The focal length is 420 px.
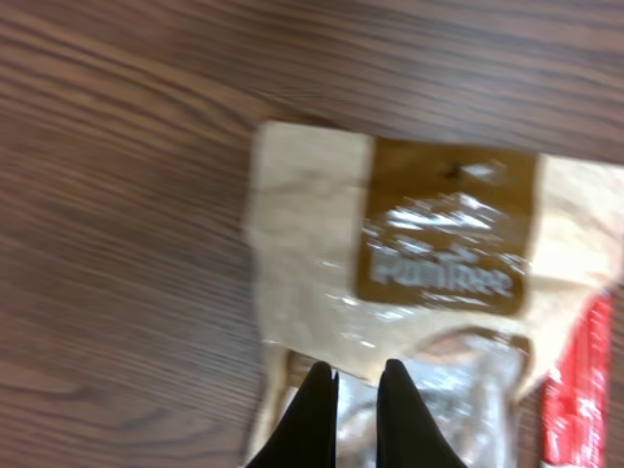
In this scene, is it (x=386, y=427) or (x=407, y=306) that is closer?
(x=386, y=427)

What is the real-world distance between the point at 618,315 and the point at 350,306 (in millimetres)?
131

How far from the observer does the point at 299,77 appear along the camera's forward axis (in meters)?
0.171

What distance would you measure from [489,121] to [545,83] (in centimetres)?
2.6

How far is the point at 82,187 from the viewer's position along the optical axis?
193 millimetres

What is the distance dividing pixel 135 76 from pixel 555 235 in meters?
0.180

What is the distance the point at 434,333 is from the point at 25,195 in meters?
0.187

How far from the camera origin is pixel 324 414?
6.9 centimetres

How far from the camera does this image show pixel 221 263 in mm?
197

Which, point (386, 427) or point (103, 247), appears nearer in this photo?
point (386, 427)

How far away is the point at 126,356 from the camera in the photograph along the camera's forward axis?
0.216 metres

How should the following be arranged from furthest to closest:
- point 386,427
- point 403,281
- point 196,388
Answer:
point 196,388
point 403,281
point 386,427

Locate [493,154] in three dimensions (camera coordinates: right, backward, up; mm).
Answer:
(73, -164, 32)

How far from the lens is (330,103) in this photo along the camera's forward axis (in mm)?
172

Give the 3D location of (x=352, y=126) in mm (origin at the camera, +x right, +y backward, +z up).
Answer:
(17, -173, 44)

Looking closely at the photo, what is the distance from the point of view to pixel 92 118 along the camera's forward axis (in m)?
0.184

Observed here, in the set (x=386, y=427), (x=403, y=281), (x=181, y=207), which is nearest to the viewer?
(x=386, y=427)

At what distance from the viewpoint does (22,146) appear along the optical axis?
0.190 metres

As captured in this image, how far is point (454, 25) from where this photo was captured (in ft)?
0.521

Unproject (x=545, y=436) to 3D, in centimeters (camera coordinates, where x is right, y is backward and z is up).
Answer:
(11.7, -20.0, -10.2)

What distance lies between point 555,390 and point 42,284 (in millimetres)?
249

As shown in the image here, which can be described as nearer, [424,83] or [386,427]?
[386,427]

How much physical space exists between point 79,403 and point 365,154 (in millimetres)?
194
